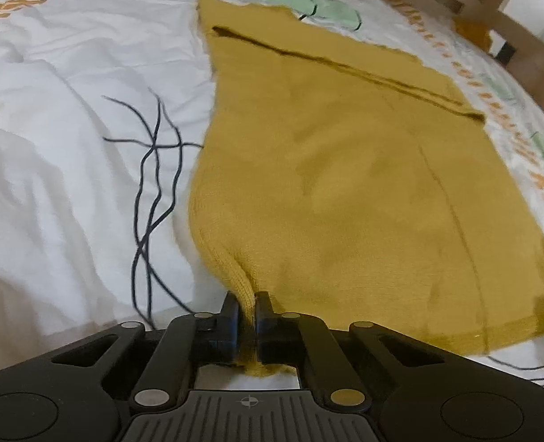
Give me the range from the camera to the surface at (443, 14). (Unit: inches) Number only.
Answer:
43.6
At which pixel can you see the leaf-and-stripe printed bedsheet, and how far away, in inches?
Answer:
(30, 150), 5.6 inches
